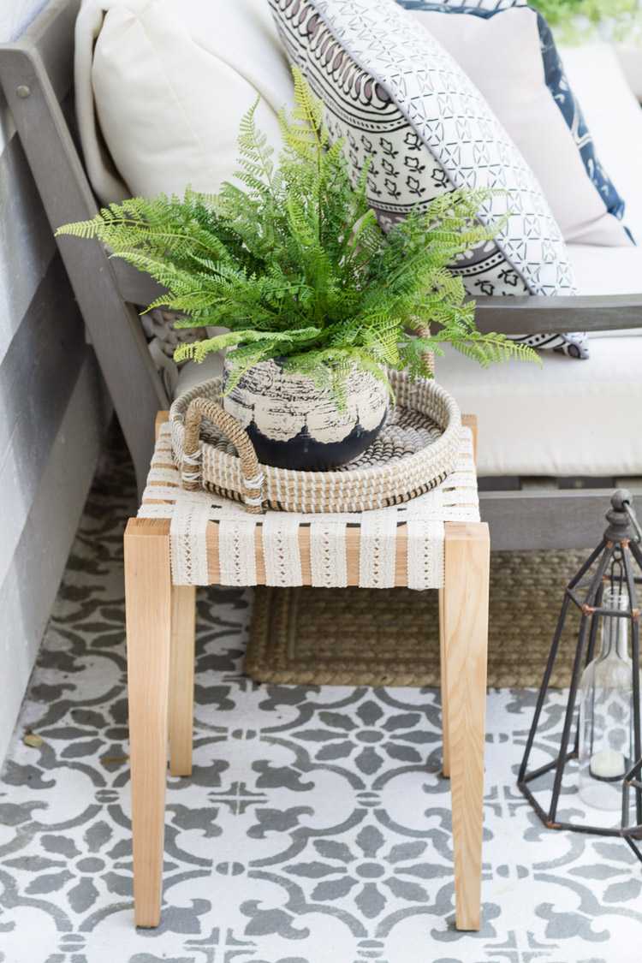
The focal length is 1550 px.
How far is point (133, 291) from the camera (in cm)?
212.4
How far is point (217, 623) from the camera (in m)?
2.473
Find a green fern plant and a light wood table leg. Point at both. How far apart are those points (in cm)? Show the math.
Green fern plant: at (307, 261), depth ≈ 171.3 cm
Light wood table leg: at (148, 703), depth ≈ 181.7 cm
Gap in the image plane ≈ 53.9 cm
Depth gap = 181.7 - 171.3 = 10.4 cm
Total distance = √(gap in the image plane² + depth gap²) = √(53.9² + 10.4²) = 54.9 cm
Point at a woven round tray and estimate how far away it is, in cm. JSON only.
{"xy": [334, 490], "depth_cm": 177.2}
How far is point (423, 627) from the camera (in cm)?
243.5
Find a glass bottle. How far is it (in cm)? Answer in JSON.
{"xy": [608, 710], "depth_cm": 202.4}
